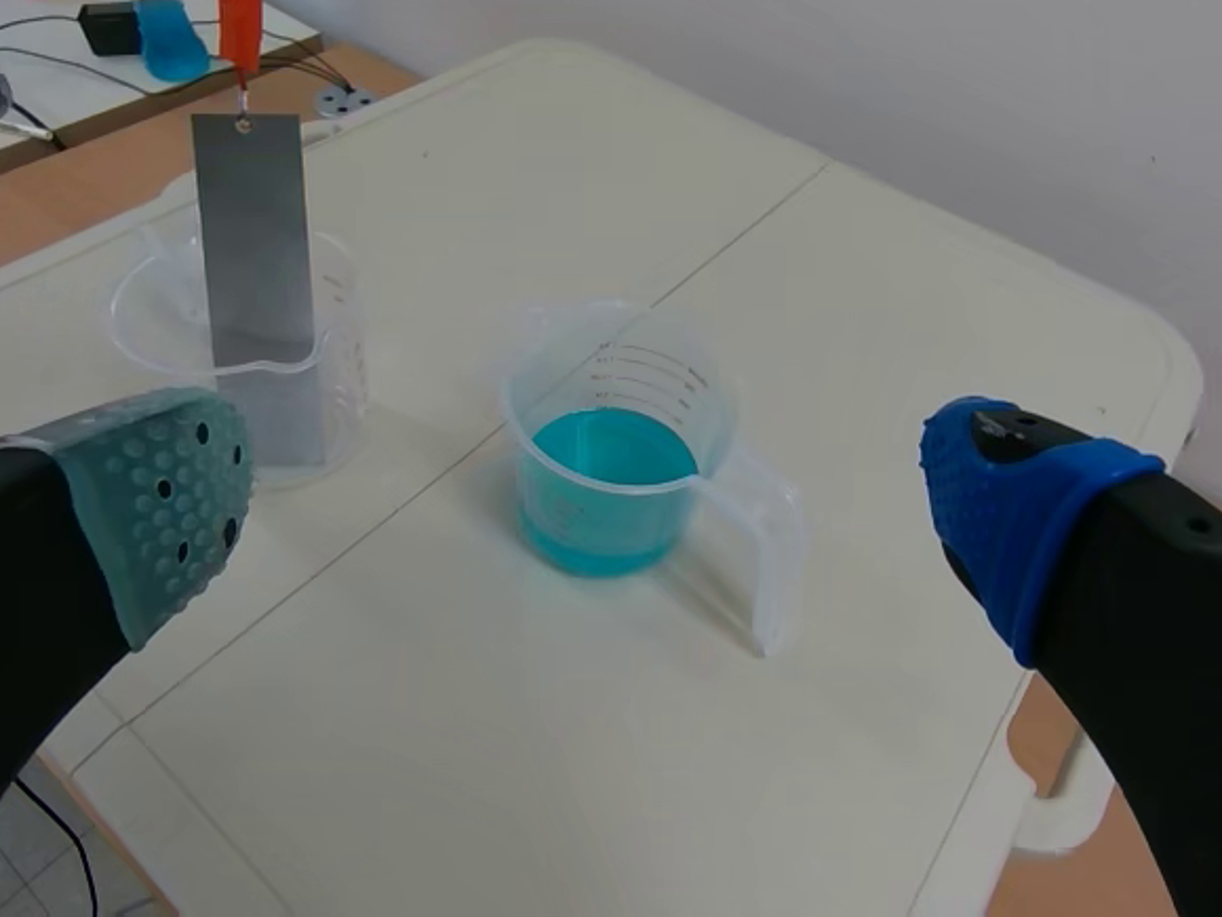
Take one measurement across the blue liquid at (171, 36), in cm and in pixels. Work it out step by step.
True size ~ 6.0 cm
Opposite edges: (141, 47), (193, 29)
Size in pixels = sqrt((193 - 141)**2 + (47 - 29)**2) = 55 px
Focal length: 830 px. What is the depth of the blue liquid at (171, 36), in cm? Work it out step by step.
Depth = focal length * true size / size in pixels = 830 * 6.0 / 55 = 90.5 cm
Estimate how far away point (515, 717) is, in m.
0.31
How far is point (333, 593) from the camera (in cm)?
33.4
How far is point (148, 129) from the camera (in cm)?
89.7
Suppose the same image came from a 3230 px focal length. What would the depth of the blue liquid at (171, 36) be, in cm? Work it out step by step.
Depth = focal length * true size / size in pixels = 3230 * 6.0 / 55 = 352.4 cm
